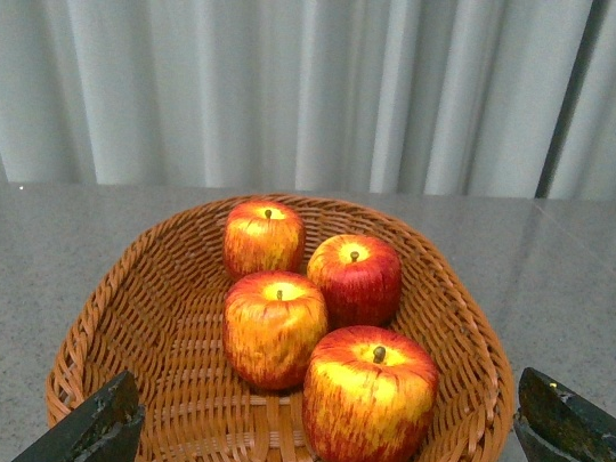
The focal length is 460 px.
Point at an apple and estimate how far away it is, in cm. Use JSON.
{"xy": [372, 381], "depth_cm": 20.3}
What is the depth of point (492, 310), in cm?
40.0
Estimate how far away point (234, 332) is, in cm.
27.1
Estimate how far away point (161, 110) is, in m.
0.653
